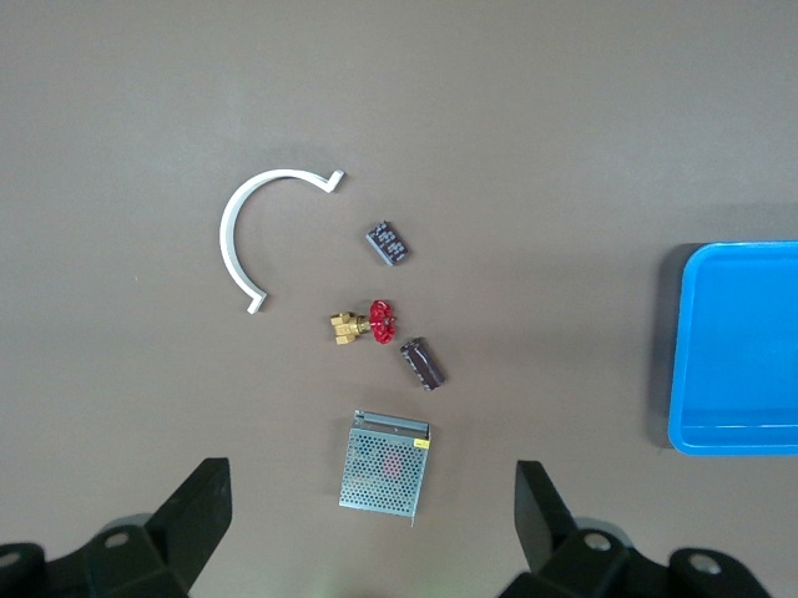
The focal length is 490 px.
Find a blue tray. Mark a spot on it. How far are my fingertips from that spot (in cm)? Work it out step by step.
Where the fingertips would meet: at (372, 486), depth: about 16.4 cm
Blue tray: at (736, 368), depth: about 60.2 cm
Forward = object depth - fingertip depth = 60.2 - 16.4 = 43.8 cm
Right of the fingertips: about 42.9 cm
Down from the fingertips: about 1.8 cm
Total distance = sqrt(forward^2 + right^2 + down^2) = sqrt(43.8^2 + 42.9^2 + 1.8^2) = 61.3 cm
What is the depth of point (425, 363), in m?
0.59
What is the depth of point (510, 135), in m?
0.56
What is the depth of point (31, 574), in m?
0.10
